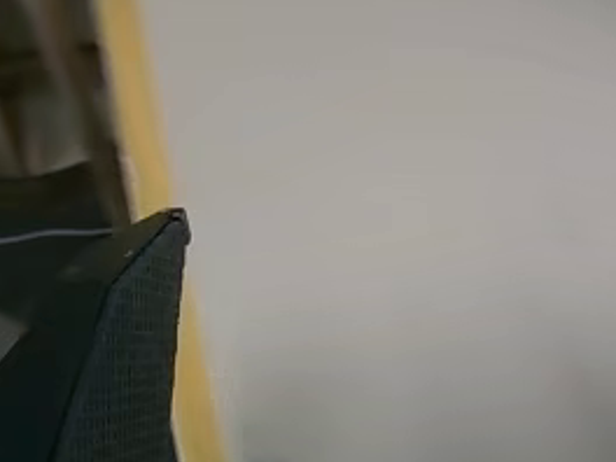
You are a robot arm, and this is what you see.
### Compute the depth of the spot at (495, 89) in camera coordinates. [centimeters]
31.4

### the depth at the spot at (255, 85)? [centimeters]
33.2

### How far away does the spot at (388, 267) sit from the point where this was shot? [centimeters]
26.1

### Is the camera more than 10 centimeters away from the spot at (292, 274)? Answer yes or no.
yes

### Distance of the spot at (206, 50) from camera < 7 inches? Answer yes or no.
no

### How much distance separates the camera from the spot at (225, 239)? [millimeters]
277

